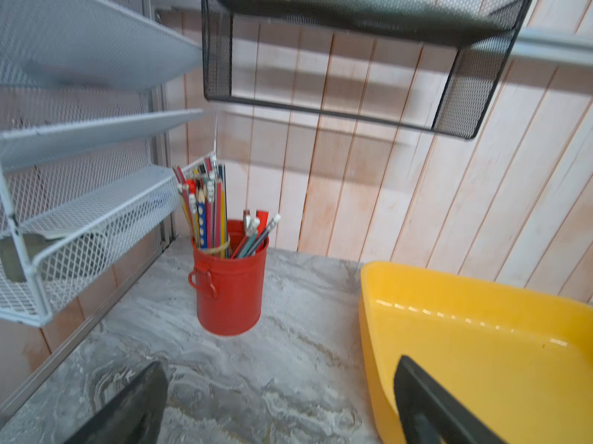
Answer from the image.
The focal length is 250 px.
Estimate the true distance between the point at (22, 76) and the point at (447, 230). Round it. ~63 cm
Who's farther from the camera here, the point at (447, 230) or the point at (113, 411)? the point at (447, 230)
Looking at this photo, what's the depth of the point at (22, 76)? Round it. ~20 cm
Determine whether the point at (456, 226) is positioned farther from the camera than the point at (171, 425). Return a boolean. true
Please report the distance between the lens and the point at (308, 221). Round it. ~52 cm
